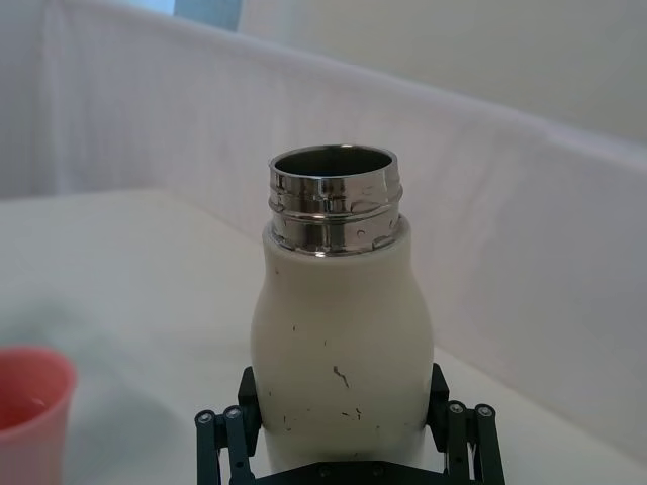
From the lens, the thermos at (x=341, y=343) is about 0.122 metres away.
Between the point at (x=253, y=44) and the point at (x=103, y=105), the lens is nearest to the point at (x=253, y=44).
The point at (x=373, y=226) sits 0.114 metres from the camera.
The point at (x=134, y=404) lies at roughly 0.325 metres from the camera.
